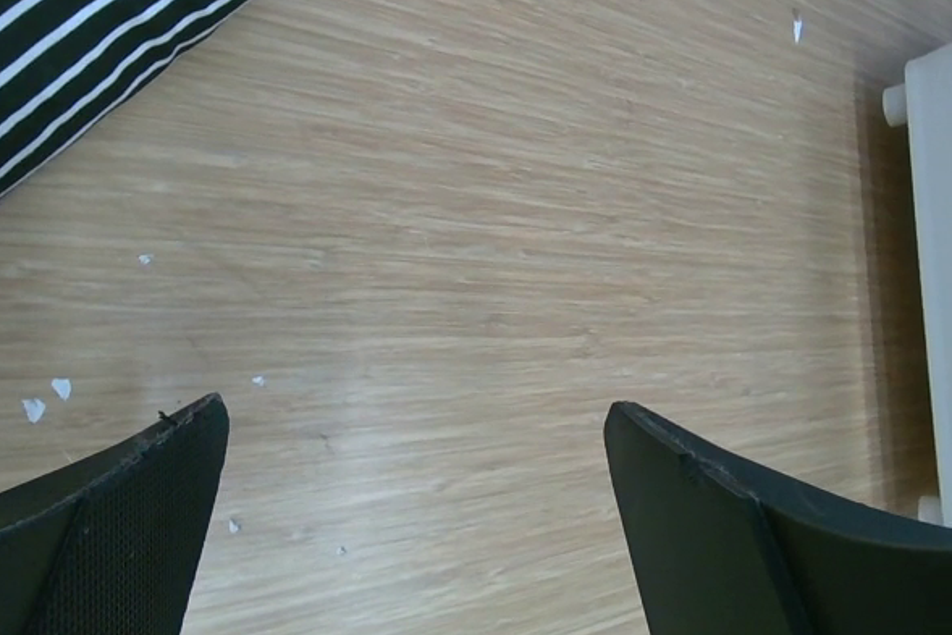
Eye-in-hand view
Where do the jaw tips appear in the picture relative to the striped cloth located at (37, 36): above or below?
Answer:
In the picture, the jaw tips are below the striped cloth located at (37, 36).
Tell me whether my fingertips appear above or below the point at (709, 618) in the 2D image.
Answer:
In the 2D image, the fingertips are above the point at (709, 618).
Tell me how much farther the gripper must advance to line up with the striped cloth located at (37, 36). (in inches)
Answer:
About 3.7 inches along the axis.
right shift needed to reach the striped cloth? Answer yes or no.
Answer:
no
